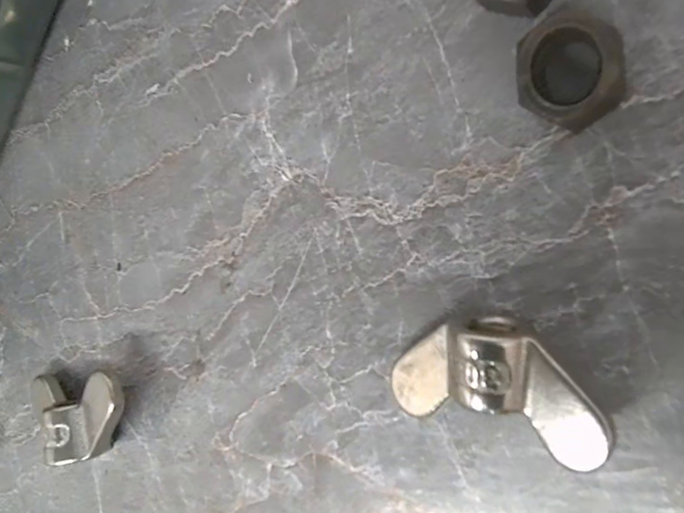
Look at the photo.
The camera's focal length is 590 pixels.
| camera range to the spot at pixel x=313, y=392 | 16.9 cm |
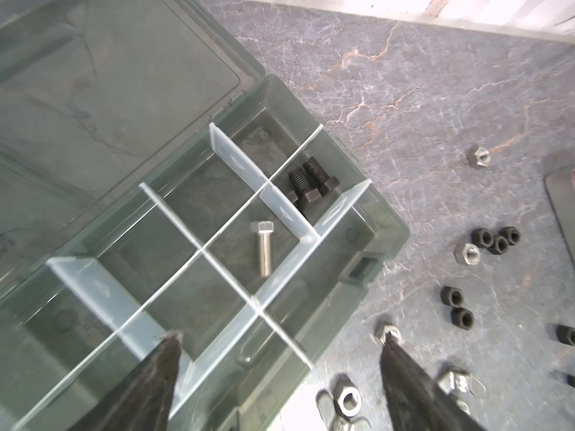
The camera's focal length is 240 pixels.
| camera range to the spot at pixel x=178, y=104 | 23.8 cm |
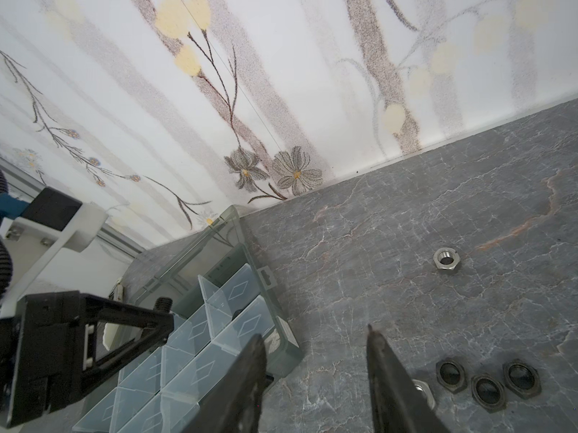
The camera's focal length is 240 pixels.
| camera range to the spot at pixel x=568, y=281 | 18.2 cm |
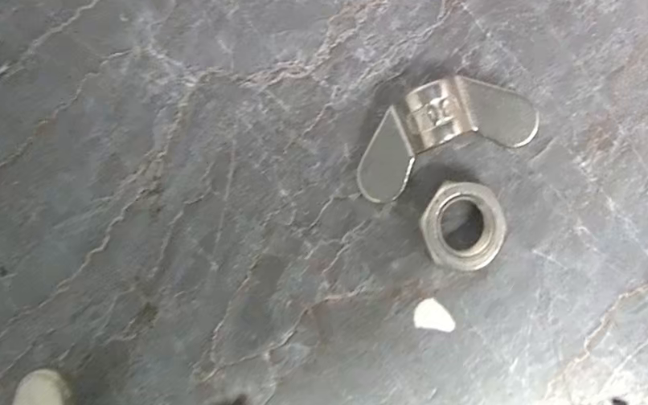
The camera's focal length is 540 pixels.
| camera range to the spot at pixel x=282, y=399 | 16.8 cm |
